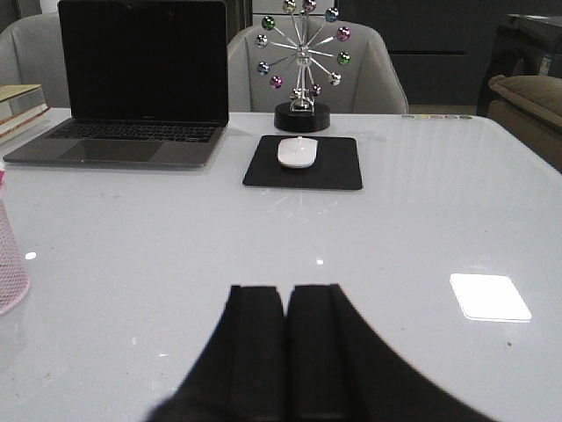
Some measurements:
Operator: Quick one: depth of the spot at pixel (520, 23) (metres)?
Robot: 1.823 m
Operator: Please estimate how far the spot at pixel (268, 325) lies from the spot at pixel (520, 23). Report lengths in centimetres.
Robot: 214.6 cm
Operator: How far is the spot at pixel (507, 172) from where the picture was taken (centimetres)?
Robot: 62.3 cm
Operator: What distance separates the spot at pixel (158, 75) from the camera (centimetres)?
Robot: 79.0 cm
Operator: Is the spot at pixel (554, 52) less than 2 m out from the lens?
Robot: yes
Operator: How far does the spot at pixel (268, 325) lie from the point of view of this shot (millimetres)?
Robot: 95 mm
